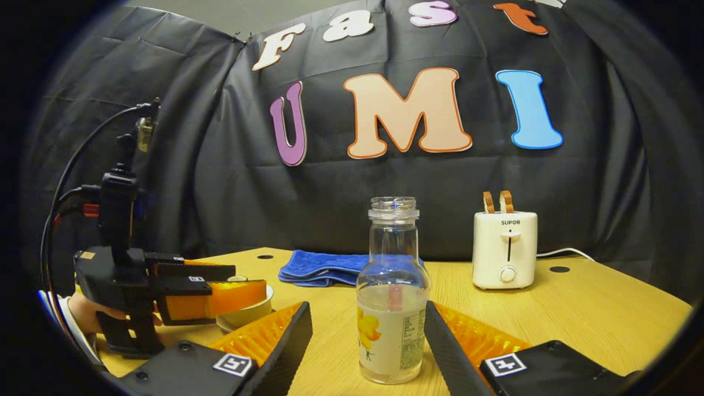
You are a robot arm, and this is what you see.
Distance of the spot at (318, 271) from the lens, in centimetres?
around 46.1 cm
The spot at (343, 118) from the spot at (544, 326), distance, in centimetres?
around 78.2 cm
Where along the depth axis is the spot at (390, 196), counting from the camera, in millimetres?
around 669 mm
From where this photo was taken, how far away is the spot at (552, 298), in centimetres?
around 25.4 cm
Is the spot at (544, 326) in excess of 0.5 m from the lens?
no
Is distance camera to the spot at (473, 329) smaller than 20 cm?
yes
